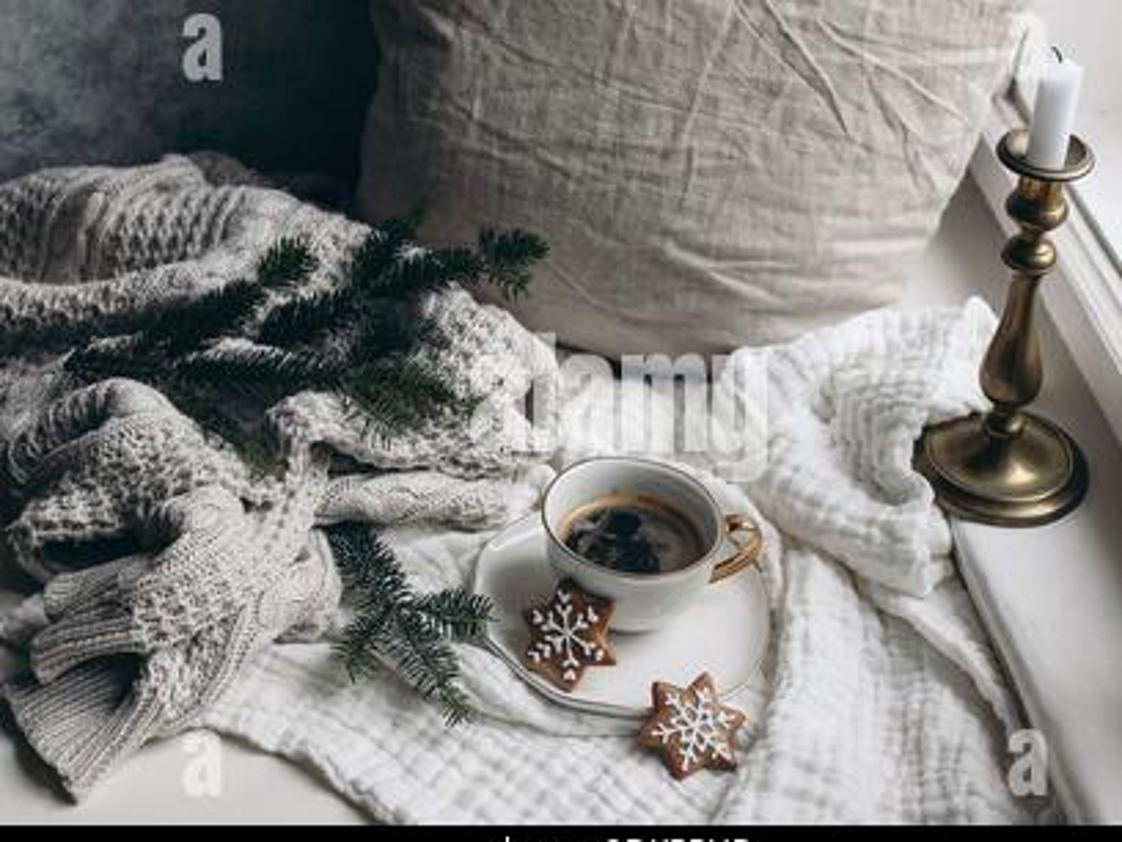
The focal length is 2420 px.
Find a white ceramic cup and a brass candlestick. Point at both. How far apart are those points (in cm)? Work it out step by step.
White ceramic cup: pixel (655, 587), depth ≈ 119.9 cm
Brass candlestick: pixel (1010, 378), depth ≈ 127.4 cm
Gap in the image plane ≈ 21.6 cm
Depth gap = 127.4 - 119.9 = 7.5 cm
Total distance = √(gap in the image plane² + depth gap²) = √(21.6² + 7.5²) = 22.9 cm
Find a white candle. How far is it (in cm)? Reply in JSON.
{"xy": [1054, 114], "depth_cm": 118.7}
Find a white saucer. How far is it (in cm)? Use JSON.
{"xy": [639, 656], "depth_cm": 122.9}
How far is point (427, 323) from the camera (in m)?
1.316
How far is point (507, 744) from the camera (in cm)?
119.8
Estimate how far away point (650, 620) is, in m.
1.223
